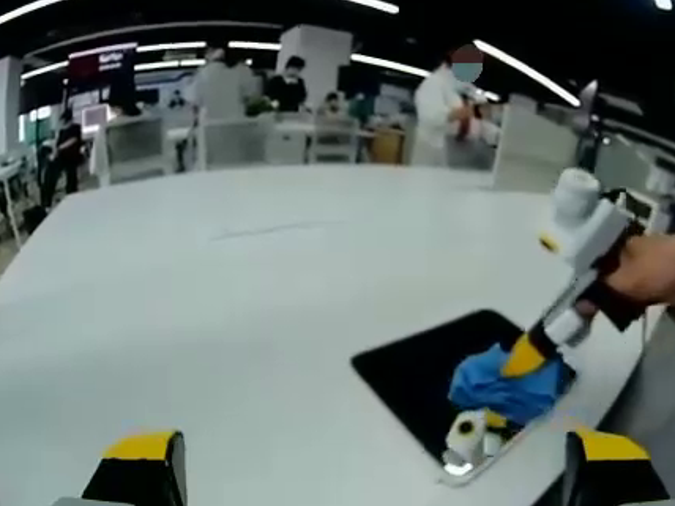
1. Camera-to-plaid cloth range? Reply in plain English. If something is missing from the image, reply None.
None
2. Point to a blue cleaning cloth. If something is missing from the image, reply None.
(502, 383)
